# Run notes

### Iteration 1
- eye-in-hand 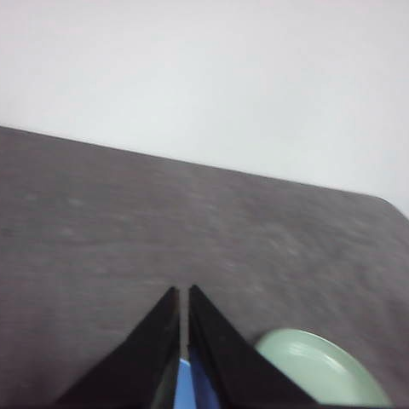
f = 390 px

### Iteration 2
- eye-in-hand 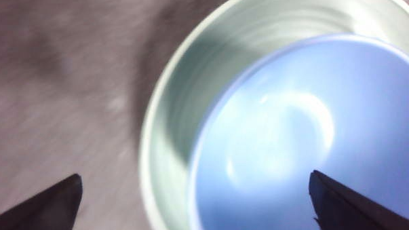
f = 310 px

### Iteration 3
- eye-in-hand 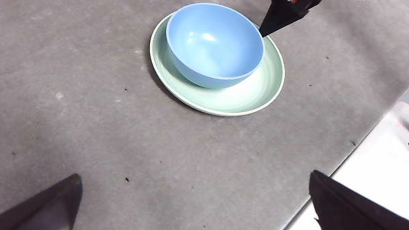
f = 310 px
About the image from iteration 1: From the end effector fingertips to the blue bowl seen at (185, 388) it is 0.304 meters.
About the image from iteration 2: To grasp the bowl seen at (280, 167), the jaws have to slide right.
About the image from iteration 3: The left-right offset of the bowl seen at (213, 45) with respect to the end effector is 0.025 meters right.
